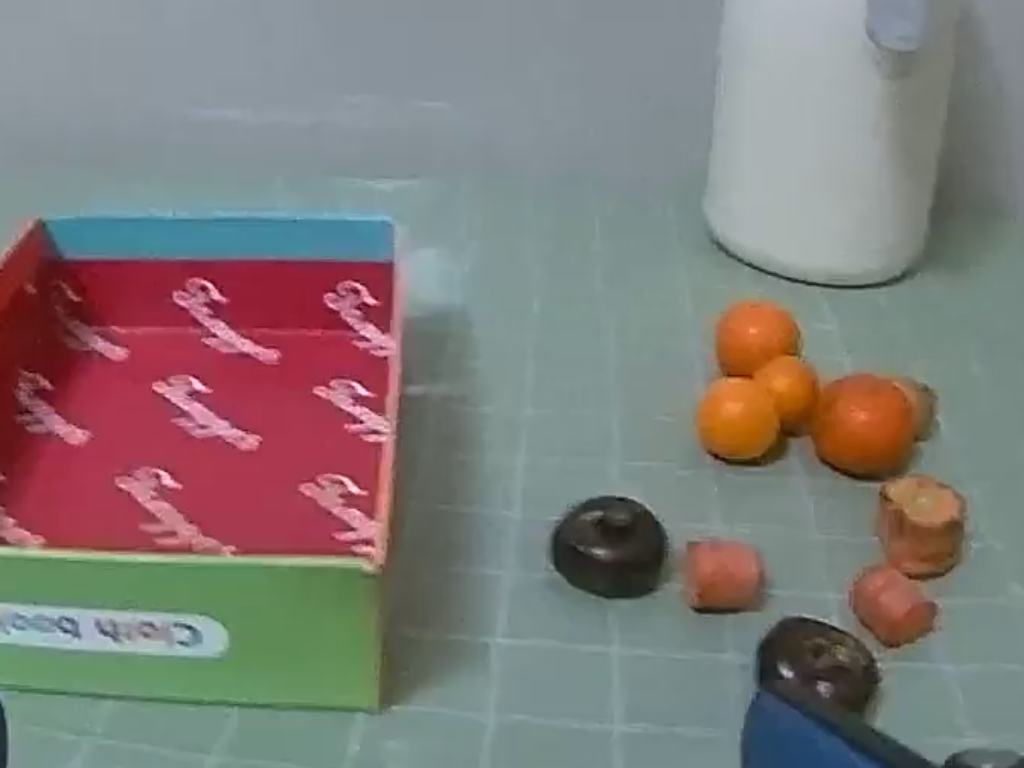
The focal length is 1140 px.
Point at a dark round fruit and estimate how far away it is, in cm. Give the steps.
Position in the image: (607, 546)
Endpoints: (550, 547), (666, 547)
Apparent span = 666 - 550 = 116 px
True span ≈ 3.5 cm
Depth = focal length × true span / apparent span = 1140 × 3.5 / 116 = 34.4 cm
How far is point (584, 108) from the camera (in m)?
0.672
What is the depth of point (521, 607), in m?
0.343
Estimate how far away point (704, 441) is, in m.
0.391
